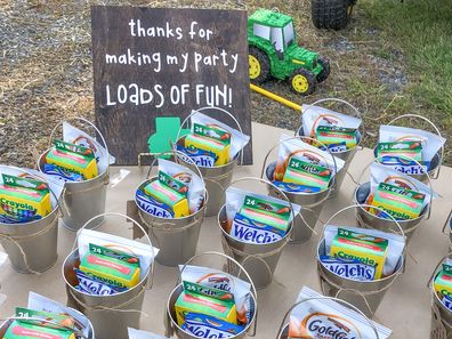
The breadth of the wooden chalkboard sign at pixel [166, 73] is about 300 millimetres.
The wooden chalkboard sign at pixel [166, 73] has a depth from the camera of 1364 millimetres.
